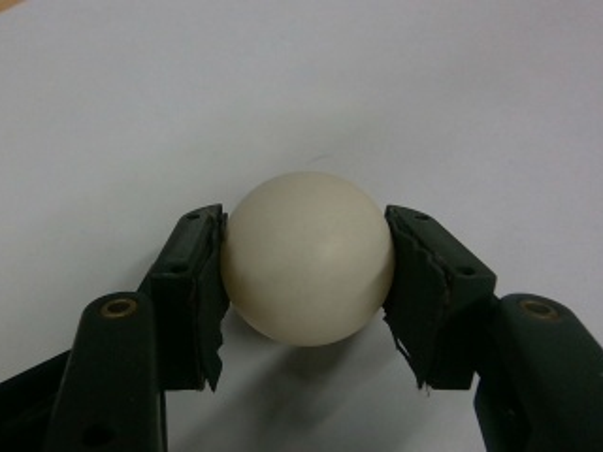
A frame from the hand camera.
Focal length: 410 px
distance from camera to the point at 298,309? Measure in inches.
2.9 inches.
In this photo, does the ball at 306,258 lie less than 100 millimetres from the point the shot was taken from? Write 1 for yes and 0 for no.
1
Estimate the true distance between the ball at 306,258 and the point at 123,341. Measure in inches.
1.2 inches.
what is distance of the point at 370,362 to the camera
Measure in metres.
0.109 metres.
